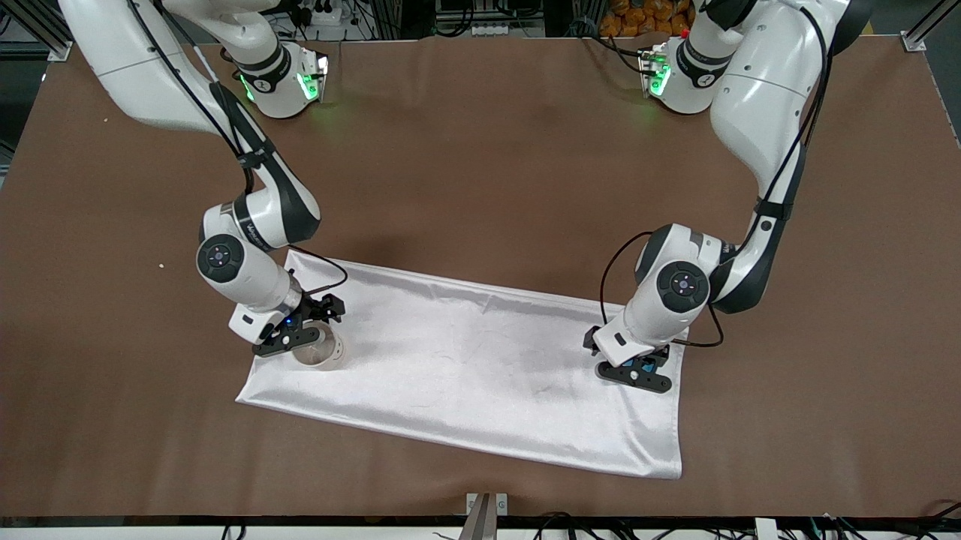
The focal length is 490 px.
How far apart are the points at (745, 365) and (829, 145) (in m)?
0.62
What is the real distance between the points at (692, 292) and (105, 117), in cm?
147.9
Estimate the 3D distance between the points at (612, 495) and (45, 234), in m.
1.41
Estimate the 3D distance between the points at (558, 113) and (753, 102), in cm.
67.4
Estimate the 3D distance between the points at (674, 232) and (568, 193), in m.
0.49
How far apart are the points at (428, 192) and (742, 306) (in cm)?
73.9
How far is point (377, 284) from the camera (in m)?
1.11
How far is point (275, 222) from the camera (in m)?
0.75
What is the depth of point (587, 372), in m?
1.03
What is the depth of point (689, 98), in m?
1.21
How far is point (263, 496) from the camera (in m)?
0.97
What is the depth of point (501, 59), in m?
1.31
